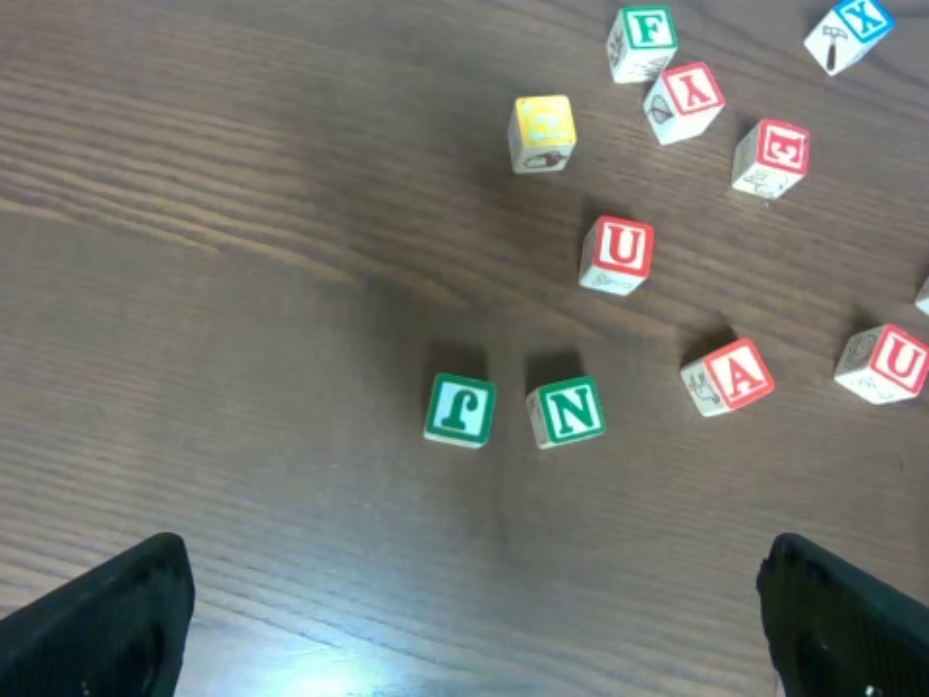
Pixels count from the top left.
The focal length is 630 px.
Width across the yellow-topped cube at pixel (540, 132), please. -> The true width of the yellow-topped cube at pixel (540, 132) is 0.037m.
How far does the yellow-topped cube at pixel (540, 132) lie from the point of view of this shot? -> From the lens, the yellow-topped cube at pixel (540, 132) is about 0.347m away.
